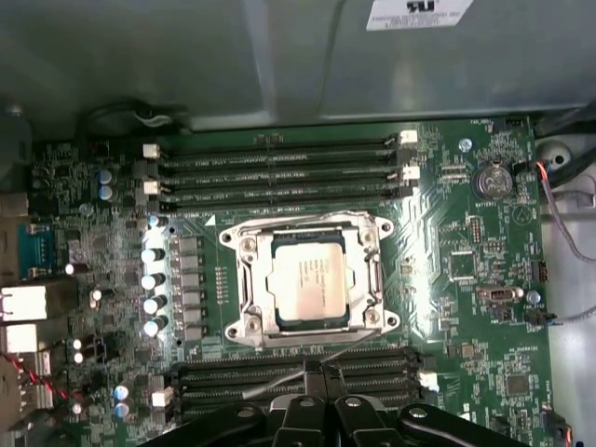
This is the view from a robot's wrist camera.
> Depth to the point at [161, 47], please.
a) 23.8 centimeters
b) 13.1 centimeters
b)
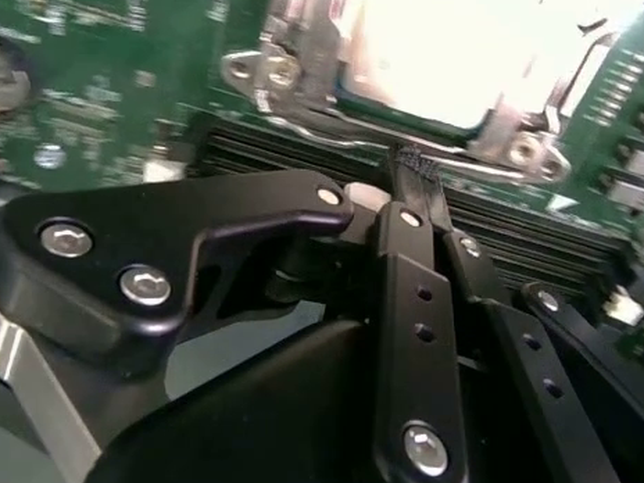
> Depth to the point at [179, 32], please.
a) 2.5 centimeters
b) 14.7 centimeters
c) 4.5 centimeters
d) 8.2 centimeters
b)
